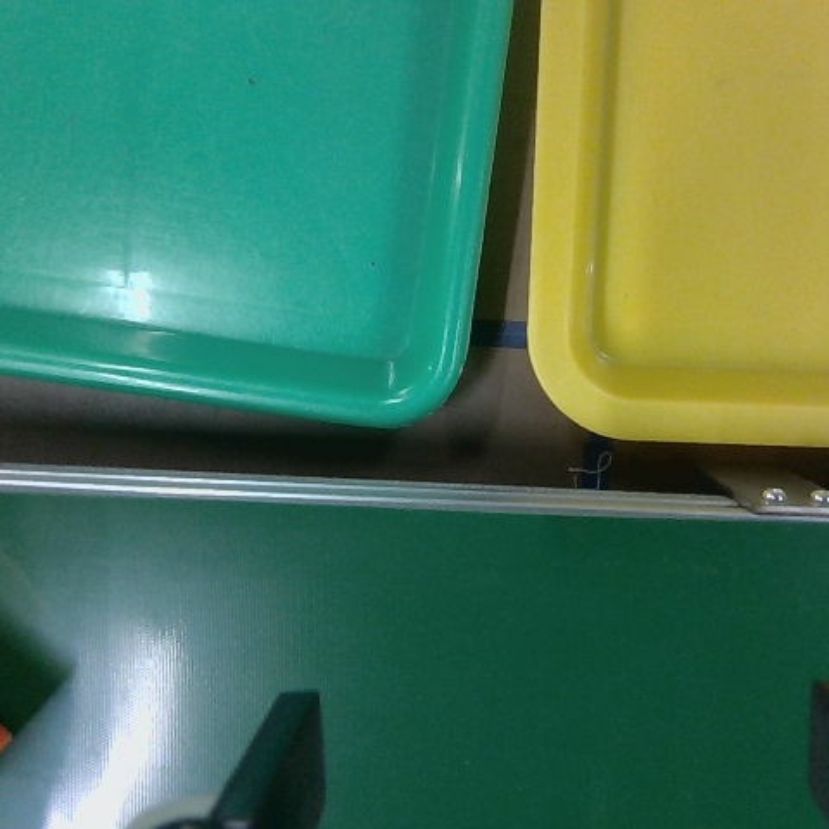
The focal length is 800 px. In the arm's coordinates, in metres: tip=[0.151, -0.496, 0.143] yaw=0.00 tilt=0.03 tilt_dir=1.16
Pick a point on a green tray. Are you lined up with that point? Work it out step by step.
Green tray: at (215, 202)
Where the gripper would land: (539, 588)
Error right in the image ~ -0.109 m
Error up in the image ~ 0.125 m
Image right, in the arm's axes = (cos(yaw), sin(yaw)) = (cos(0.00), sin(0.00)) = (1.000, 0.000)
Image up, in the arm's axes = (-sin(yaw), cos(yaw)) = (0.000, 1.000)
Move = error right * image right + error up * image up = -0.109 * (1.000, 0.000) + 0.125 * (0.000, 1.000) = (-0.109, 0.125) m
Target = tip + move = (0.151, -0.496) + (-0.109, 0.125) = (0.042, -0.371) m
Distance to move = sqrt((-0.109)**2 + 0.125**2) = 0.166 m
Lined up (within 0.02 m)? 0.166 >= 0.02, so no
